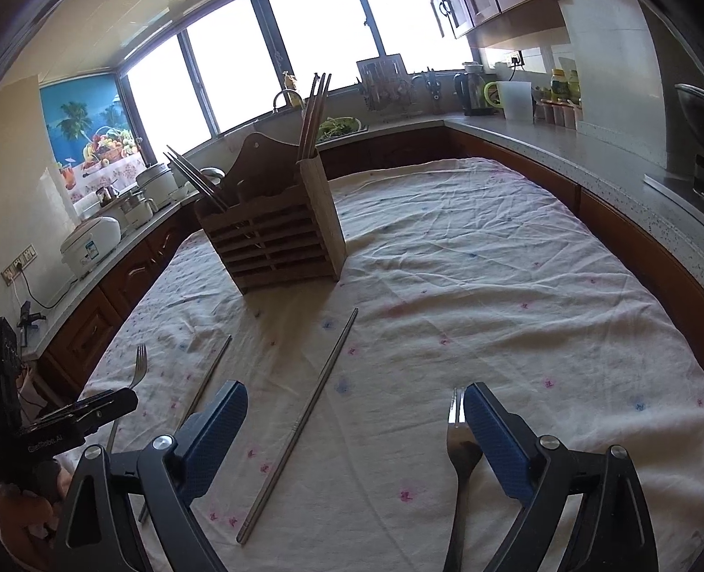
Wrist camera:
<question>camera-to-spot at pixel 290,74 minus camera-to-spot at pixel 534,110?</question>
<answer>74cm</answer>
<question>What's the depth of the spot at pixel 360,474 in this frame?</question>
<answer>14cm</answer>
<question>Now determine: the spot at pixel 354,167 or the spot at pixel 232,214, which is farther from the camera?</question>
<answer>the spot at pixel 354,167</answer>
<question>Distance of the spot at pixel 400,372 from the lens?</question>
<answer>20cm</answer>
